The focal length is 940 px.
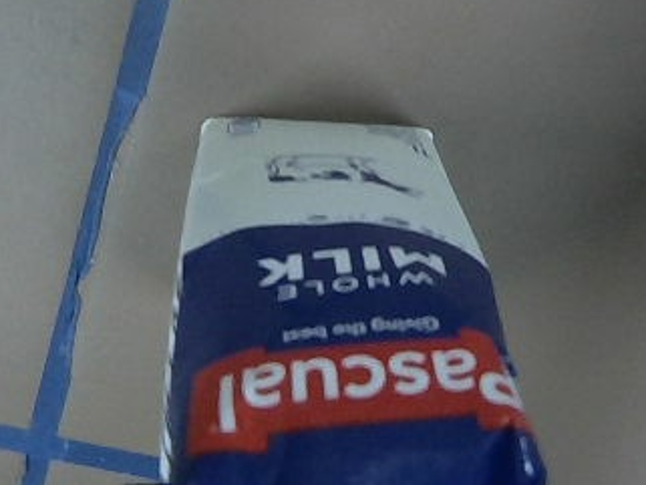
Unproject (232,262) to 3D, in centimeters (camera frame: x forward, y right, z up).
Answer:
(18.8, -1.8, -0.4)

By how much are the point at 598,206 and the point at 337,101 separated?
0.098 m

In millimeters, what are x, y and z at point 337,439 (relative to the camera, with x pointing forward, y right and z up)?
(145, 2, -30)

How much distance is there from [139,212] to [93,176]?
19 mm

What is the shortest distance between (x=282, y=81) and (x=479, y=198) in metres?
0.078

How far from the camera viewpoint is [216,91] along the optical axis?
0.971ft

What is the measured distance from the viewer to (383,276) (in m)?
0.175

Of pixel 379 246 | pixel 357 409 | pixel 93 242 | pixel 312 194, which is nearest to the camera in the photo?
pixel 357 409

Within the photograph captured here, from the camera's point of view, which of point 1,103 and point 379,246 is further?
point 1,103

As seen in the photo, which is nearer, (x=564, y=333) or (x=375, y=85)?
(x=375, y=85)

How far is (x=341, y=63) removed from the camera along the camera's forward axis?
0.293 metres

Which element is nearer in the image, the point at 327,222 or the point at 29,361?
the point at 327,222

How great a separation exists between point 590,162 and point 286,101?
4.10 inches

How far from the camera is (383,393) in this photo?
5.88 inches

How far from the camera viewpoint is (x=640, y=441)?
1.178 ft

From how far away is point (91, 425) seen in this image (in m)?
0.346

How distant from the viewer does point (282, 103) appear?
0.298 meters

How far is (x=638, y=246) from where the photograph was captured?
32.5 cm

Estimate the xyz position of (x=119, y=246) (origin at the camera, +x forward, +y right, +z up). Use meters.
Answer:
(0.317, -0.068, -0.001)

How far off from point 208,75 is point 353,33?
0.156ft

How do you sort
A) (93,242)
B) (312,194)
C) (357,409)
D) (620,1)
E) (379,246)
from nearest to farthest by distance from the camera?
(357,409) < (379,246) < (312,194) < (620,1) < (93,242)

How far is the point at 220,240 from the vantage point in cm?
20.1

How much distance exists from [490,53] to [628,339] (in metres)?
0.121
